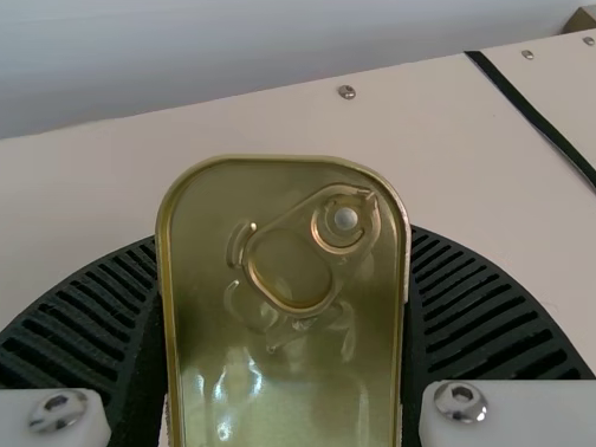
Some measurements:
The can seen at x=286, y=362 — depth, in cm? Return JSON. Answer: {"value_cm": 10.5}
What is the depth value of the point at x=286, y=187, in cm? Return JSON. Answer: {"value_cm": 10.2}
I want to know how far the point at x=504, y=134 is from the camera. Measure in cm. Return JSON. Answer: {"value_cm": 38.8}
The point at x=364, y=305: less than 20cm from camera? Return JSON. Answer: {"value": true}
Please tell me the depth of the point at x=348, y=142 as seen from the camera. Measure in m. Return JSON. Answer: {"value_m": 0.329}
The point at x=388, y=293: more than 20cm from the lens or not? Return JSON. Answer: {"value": false}
